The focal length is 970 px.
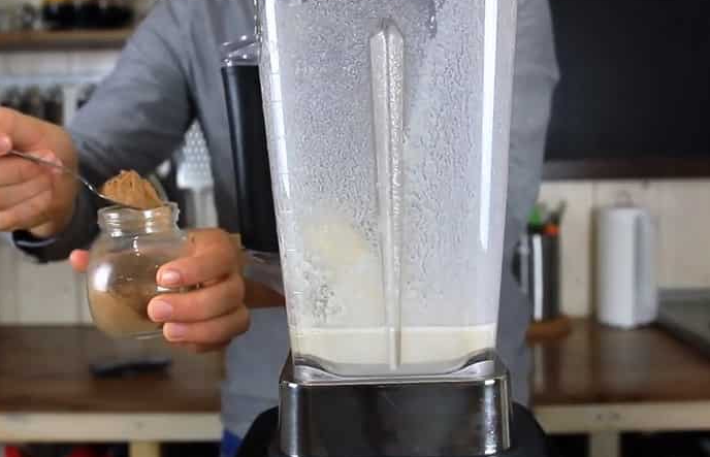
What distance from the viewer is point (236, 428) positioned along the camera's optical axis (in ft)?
3.47

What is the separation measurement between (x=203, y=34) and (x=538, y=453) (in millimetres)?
617

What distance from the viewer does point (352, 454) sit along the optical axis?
1.85 ft

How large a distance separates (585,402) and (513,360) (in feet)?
1.38

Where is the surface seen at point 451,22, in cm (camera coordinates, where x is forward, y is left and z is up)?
(55, -5, 12)

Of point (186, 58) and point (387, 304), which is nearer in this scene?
point (387, 304)

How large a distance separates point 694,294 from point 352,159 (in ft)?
4.87

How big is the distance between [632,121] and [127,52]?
109 cm

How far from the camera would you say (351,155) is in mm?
565

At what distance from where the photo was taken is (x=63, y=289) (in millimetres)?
1933

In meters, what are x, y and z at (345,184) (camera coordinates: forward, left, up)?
(0.57, 0.01, 0.03)

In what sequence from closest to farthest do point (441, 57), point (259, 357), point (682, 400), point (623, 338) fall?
point (441, 57) → point (259, 357) → point (682, 400) → point (623, 338)

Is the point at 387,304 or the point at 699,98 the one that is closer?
the point at 387,304

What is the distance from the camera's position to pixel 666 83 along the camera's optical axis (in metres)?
1.82

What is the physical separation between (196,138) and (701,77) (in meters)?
0.96

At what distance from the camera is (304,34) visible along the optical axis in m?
0.56

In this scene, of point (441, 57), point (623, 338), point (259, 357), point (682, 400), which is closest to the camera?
point (441, 57)

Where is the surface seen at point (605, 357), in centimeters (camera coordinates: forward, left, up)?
(155, -40, -21)

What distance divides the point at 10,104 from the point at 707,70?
1314 millimetres

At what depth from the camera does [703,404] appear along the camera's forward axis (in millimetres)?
1365

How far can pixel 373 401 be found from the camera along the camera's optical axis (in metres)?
0.56

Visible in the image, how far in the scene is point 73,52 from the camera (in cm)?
191
